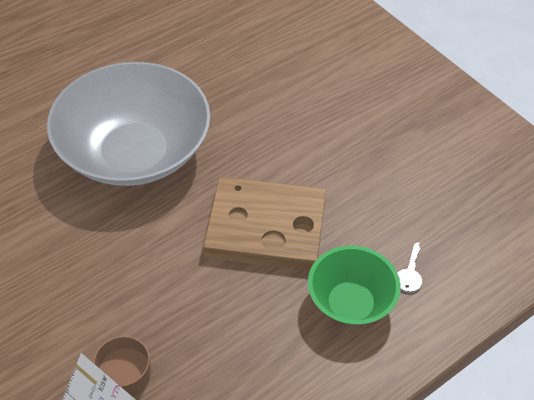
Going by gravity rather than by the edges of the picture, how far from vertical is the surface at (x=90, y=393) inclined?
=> approximately 36°
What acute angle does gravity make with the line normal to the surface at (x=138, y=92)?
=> approximately 50°
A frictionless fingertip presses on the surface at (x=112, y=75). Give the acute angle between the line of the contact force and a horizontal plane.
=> approximately 25°
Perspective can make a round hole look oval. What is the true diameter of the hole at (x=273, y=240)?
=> approximately 0.022 metres
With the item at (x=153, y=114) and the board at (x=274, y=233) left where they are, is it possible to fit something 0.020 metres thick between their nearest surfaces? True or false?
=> true
